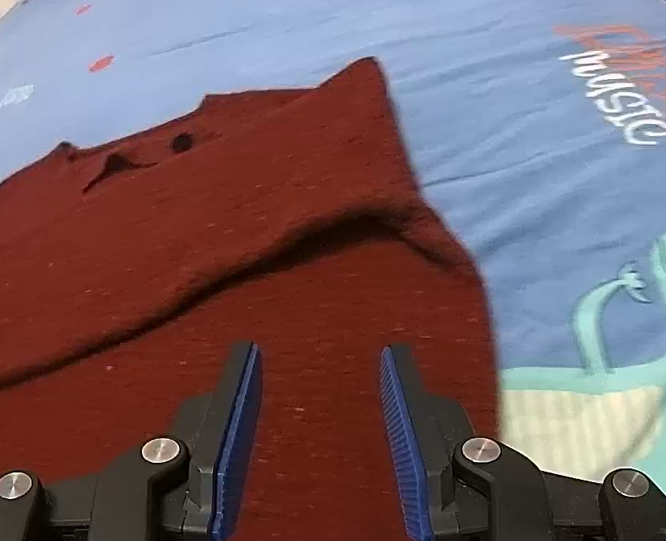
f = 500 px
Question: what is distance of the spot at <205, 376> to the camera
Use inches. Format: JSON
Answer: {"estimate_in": 10.7}

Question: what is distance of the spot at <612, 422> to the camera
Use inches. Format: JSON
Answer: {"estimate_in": 8.4}

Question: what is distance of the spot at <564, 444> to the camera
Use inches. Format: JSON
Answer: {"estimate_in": 8.5}

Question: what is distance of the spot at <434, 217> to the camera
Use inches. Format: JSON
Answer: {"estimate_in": 11.5}

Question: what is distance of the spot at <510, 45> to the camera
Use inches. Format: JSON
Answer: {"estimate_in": 17.1}

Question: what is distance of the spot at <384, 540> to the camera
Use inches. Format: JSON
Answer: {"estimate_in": 8.1}

